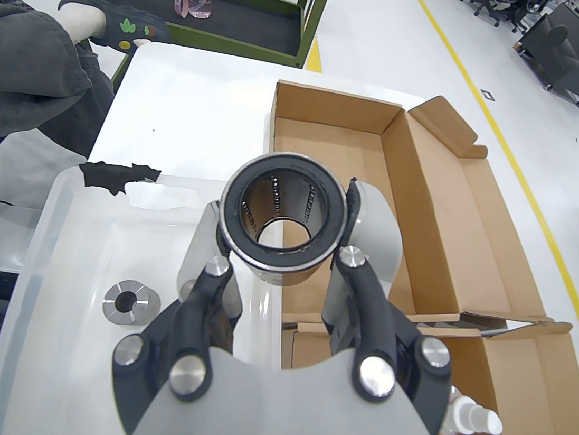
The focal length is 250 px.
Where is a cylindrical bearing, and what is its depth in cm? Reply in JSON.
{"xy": [130, 302], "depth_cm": 23.1}
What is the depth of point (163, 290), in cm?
27.7
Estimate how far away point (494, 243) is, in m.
0.431
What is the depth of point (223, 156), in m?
0.371
